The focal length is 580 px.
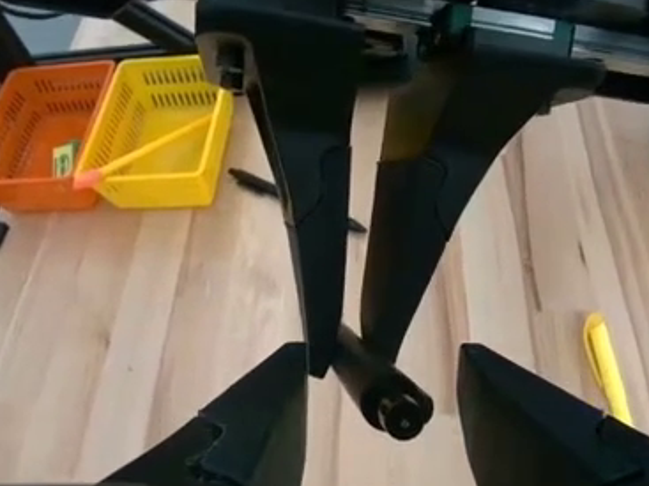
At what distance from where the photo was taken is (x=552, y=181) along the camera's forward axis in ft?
1.57

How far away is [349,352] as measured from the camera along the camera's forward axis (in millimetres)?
123

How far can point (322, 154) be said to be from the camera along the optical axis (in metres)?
0.12

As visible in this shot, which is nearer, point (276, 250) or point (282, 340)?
point (282, 340)

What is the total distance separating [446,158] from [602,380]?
1.048 feet

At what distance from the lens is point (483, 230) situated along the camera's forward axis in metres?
0.46

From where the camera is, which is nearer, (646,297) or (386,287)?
(386,287)

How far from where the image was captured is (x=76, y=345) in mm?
454

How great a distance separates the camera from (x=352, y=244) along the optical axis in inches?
18.59

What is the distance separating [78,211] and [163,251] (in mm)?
106

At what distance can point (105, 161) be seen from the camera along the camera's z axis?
52.3 centimetres

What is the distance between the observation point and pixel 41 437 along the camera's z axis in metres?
0.41

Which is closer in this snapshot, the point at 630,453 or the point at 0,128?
the point at 630,453

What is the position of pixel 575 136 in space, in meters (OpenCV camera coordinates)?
(0.222, -0.093, 0.504)

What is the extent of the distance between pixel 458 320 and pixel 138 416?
24.4 cm

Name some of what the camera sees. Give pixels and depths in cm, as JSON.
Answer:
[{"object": "yellow pen", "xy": [600, 366], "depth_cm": 37.8}]

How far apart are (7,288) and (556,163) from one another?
48.5cm

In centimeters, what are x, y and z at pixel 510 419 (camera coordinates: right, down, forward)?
(2.7, 2.5, 8.0)
